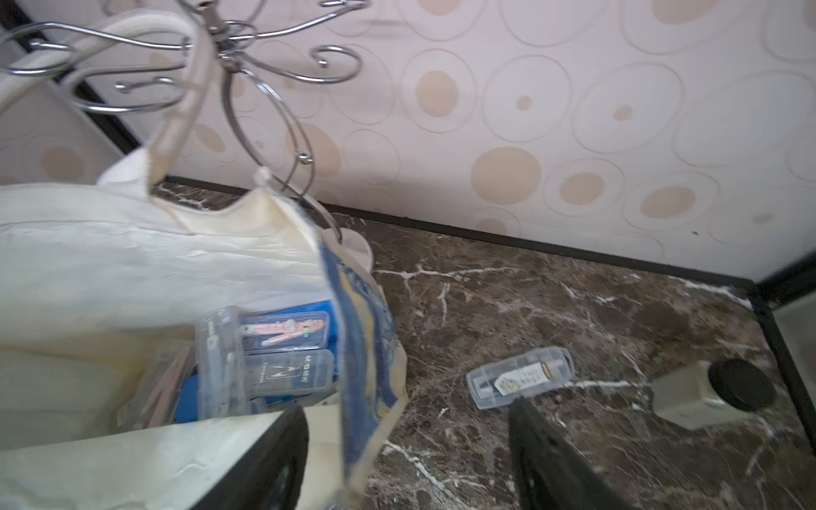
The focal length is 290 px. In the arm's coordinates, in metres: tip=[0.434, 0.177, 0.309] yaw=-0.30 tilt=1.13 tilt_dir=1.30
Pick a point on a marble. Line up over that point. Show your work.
Marble: at (483, 301)
Spot straight below the gripper: (422, 470)
Offset right in the image ≈ 0.098 m
Offset up in the image ≈ 0.197 m
Image right, in the arm's axes = (cos(yaw), sin(yaw)) = (cos(-0.30), sin(-0.30)) = (0.955, -0.296)
Image up, in the arm's axes = (-sin(yaw), cos(yaw)) = (0.296, 0.955)
Move = offset right × image right + offset up × image up = 0.098 × (0.955, -0.296) + 0.197 × (0.296, 0.955) = (0.152, 0.159) m
New position = tip + move = (0.434, 0.177) + (0.152, 0.159) = (0.586, 0.336) m
Distance to move = √(0.152² + 0.159²) = 0.220 m
Lined up before moving (within 0.02 m)? 0.220 ≥ 0.02, so no
